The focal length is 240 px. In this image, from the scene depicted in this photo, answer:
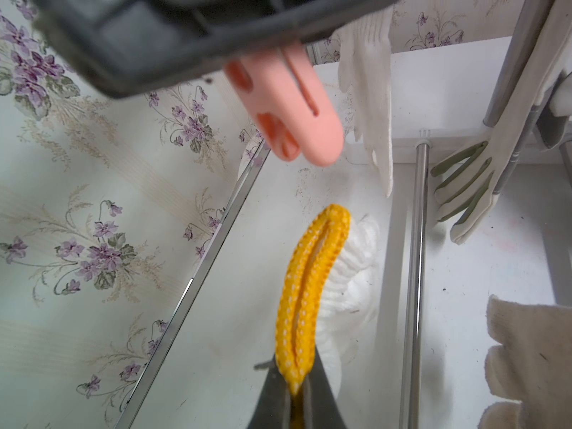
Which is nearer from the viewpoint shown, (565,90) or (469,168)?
(565,90)

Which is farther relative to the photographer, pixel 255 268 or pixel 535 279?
pixel 255 268

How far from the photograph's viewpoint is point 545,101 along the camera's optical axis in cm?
18.2

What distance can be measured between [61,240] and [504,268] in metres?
0.502

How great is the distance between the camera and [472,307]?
25.1cm

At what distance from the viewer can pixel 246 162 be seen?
53.6 centimetres

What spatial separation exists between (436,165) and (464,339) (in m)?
0.227

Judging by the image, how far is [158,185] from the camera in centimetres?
37.8

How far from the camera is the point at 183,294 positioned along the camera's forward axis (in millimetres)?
415

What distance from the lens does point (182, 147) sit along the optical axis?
0.408m

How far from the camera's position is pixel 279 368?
73 millimetres

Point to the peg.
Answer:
[292, 119]

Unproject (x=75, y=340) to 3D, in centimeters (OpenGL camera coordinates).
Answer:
(-25.2, -14.1, -30.2)

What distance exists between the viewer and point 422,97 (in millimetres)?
446

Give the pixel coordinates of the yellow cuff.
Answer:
[311,267]

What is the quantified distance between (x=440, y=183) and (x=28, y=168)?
477 millimetres

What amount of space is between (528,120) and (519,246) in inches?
5.93

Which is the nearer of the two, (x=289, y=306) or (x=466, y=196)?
(x=289, y=306)

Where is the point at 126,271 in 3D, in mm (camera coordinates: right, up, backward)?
(-220, -74, -346)
